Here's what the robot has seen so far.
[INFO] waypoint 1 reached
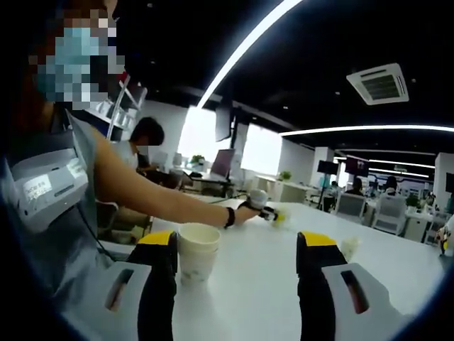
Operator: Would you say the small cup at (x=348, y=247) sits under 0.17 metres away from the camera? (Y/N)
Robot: N.
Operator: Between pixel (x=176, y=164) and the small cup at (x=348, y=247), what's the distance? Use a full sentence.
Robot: The straight-line distance between pixel (x=176, y=164) and the small cup at (x=348, y=247) is 3.3 metres.
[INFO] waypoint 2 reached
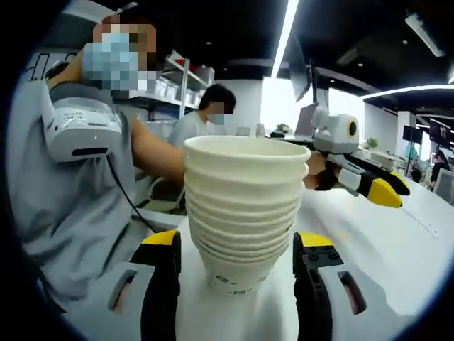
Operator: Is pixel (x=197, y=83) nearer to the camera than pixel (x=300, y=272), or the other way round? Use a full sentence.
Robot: Pixel (x=300, y=272) and pixel (x=197, y=83) differ in depth, and the closer of them is pixel (x=300, y=272).
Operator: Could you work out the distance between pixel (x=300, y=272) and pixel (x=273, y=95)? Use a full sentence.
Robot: Taking depth into account, pixel (x=300, y=272) and pixel (x=273, y=95) are 5.2 metres apart.
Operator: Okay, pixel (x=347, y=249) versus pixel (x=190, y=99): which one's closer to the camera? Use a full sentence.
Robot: From the camera's viewpoint, the closer of pixel (x=347, y=249) and pixel (x=190, y=99) is pixel (x=347, y=249).
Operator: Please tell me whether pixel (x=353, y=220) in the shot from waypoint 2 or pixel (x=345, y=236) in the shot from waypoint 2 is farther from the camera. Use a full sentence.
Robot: Comparing pixel (x=353, y=220) in the shot from waypoint 2 with pixel (x=345, y=236) in the shot from waypoint 2, the object at greater depth is pixel (x=353, y=220) in the shot from waypoint 2.
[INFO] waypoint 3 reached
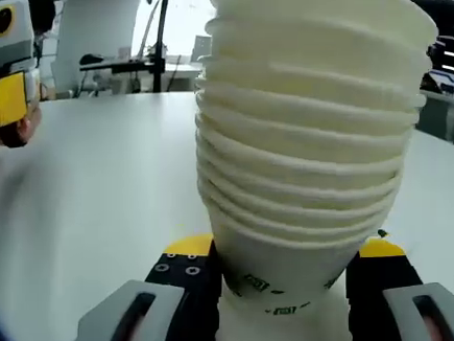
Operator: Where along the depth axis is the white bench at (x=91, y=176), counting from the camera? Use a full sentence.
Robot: Along the camera's viewing axis, the white bench at (x=91, y=176) is 0.2 metres out.
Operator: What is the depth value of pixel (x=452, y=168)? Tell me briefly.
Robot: The distance between the lens and pixel (x=452, y=168) is 0.3 metres.
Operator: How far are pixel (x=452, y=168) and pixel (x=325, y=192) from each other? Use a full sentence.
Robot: A string stretched from pixel (x=452, y=168) to pixel (x=325, y=192) would measure 0.5 metres.
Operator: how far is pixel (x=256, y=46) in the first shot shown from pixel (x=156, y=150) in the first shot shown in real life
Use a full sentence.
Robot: Taking depth into account, pixel (x=156, y=150) in the first shot shown and pixel (x=256, y=46) in the first shot shown are 4.3 metres apart.
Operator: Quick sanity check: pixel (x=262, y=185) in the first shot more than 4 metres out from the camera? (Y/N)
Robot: Y.
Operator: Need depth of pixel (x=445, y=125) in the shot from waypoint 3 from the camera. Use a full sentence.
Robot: Seen from the camera, pixel (x=445, y=125) in the shot from waypoint 3 lies at a depth of 0.9 metres.
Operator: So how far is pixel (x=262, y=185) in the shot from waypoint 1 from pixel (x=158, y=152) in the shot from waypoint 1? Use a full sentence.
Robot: The 3D distance between pixel (x=262, y=185) in the shot from waypoint 1 and pixel (x=158, y=152) in the shot from waypoint 1 comes to 3.6 metres.
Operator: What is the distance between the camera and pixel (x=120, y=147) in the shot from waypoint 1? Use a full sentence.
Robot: In camera coordinates, pixel (x=120, y=147) in the shot from waypoint 1 has a depth of 0.8 metres.
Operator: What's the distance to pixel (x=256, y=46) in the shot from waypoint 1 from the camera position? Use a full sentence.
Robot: Pixel (x=256, y=46) in the shot from waypoint 1 is at a depth of 2.0 metres.
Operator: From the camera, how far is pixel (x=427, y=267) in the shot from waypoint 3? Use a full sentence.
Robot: Measured from the camera, pixel (x=427, y=267) in the shot from waypoint 3 is 0.1 metres away.
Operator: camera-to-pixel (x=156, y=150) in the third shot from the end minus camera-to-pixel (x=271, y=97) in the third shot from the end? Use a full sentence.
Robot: How much farther pixel (x=156, y=150) in the third shot from the end is than pixel (x=271, y=97) in the third shot from the end from the camera: 0.9 metres.
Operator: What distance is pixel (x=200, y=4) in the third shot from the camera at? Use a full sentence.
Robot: The camera sees pixel (x=200, y=4) in the third shot at a depth of 3.7 metres.
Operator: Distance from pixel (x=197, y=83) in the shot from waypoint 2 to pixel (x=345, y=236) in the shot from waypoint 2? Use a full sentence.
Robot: Taking depth into account, pixel (x=345, y=236) in the shot from waypoint 2 and pixel (x=197, y=83) in the shot from waypoint 2 are 3.2 metres apart.
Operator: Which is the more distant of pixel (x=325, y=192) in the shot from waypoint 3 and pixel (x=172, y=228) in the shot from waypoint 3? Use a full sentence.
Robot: For pixel (x=325, y=192) in the shot from waypoint 3 versus pixel (x=172, y=228) in the shot from waypoint 3, the deeper object is pixel (x=172, y=228) in the shot from waypoint 3.
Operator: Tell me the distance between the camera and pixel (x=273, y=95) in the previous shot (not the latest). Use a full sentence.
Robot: The depth of pixel (x=273, y=95) in the previous shot (not the latest) is 4.5 metres.
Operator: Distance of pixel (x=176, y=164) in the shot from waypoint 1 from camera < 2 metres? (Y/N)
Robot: N.
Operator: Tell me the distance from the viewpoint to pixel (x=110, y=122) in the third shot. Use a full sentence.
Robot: The range from the camera to pixel (x=110, y=122) in the third shot is 0.4 metres.
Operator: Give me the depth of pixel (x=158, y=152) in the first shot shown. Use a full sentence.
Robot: Relative to the camera, pixel (x=158, y=152) in the first shot shown sits at a depth of 4.4 metres.
